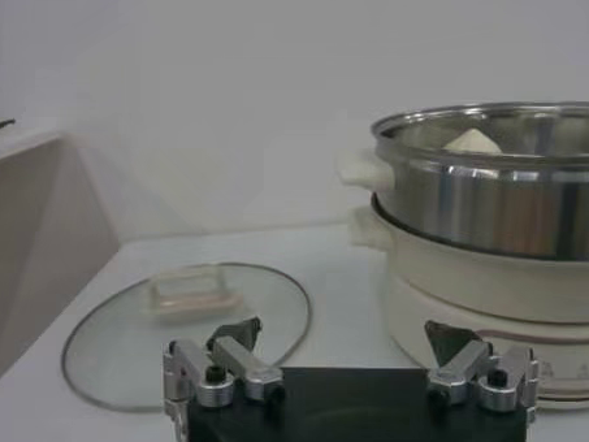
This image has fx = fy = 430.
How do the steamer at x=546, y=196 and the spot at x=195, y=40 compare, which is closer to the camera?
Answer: It's the steamer at x=546, y=196.
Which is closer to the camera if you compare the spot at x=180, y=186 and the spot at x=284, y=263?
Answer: The spot at x=284, y=263, by the look of it.
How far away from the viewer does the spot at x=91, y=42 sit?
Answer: Depth: 68.3 cm.
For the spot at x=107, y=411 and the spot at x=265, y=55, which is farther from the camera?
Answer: The spot at x=265, y=55 is the farther one.
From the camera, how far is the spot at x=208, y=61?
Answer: 68.4 cm or so.
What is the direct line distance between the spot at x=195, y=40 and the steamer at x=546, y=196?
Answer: That's roughly 57.5 cm.
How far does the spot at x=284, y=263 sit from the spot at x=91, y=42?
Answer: I get 45.2 cm.
